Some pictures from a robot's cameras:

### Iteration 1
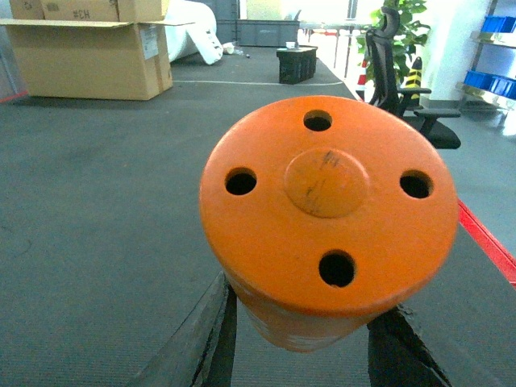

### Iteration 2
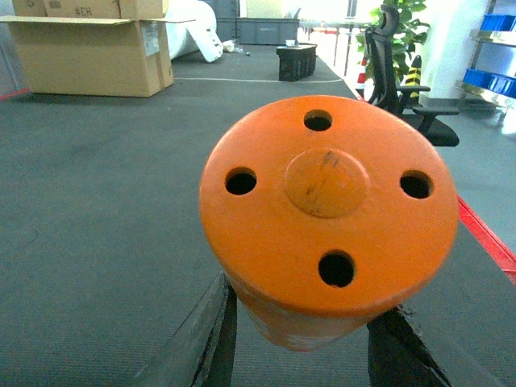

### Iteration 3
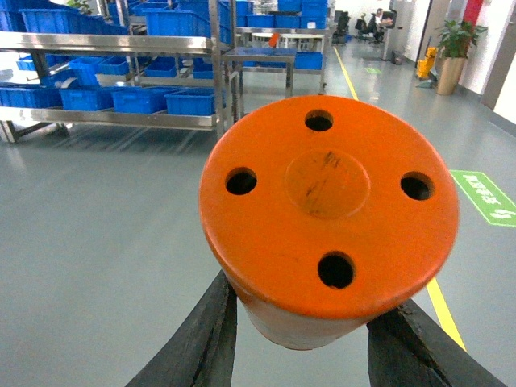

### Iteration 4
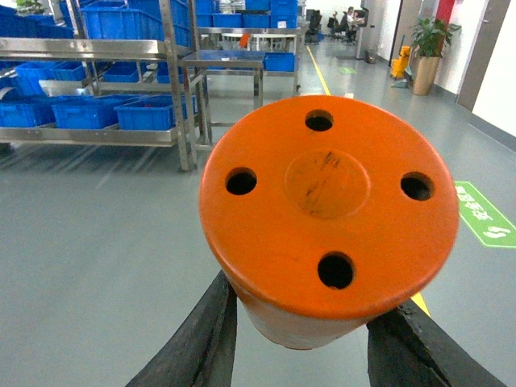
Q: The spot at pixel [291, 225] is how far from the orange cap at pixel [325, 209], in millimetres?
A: 8 millimetres
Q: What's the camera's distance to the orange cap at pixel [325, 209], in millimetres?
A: 65 millimetres
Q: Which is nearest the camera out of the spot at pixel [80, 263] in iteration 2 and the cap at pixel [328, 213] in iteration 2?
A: The cap at pixel [328, 213] in iteration 2
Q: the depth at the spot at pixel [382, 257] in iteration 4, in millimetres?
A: 66 millimetres
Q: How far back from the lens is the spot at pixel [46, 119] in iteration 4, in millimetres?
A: 2295 millimetres
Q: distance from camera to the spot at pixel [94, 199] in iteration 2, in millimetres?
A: 551 millimetres
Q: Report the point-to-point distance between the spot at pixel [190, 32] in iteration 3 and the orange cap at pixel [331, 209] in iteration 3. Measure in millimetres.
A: 2380 millimetres
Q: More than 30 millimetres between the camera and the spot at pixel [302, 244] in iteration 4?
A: Yes
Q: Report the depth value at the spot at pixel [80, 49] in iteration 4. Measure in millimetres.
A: 1865 millimetres
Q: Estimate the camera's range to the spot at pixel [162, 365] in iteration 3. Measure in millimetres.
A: 65 millimetres
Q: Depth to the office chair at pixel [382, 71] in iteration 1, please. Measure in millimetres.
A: 1839 millimetres
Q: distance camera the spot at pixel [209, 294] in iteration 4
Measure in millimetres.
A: 81 millimetres
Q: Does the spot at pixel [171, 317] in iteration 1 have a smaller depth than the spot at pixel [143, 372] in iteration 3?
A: No
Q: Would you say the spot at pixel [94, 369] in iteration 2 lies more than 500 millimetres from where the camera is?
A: No
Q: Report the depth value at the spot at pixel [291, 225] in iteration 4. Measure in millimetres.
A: 66 millimetres
